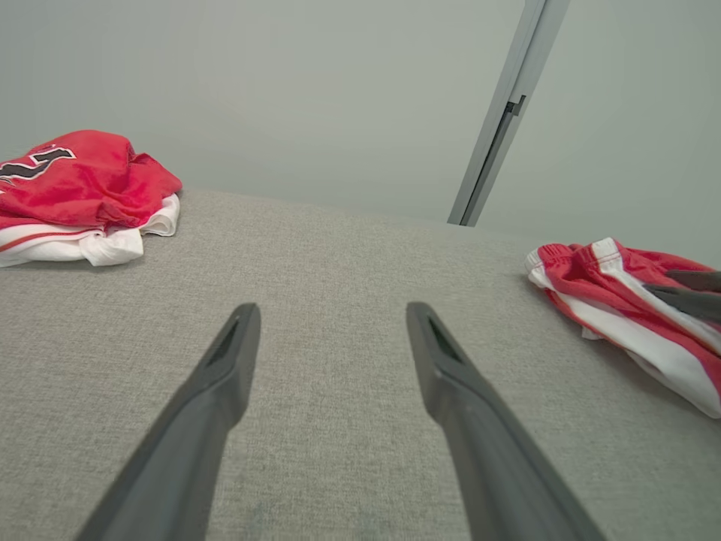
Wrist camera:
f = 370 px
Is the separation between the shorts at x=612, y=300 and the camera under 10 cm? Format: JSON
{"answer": false}
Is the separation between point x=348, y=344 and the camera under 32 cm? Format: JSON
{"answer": true}
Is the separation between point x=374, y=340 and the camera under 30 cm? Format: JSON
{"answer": true}
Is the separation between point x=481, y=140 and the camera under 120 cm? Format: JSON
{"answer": true}
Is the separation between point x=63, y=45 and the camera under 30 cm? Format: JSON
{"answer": false}
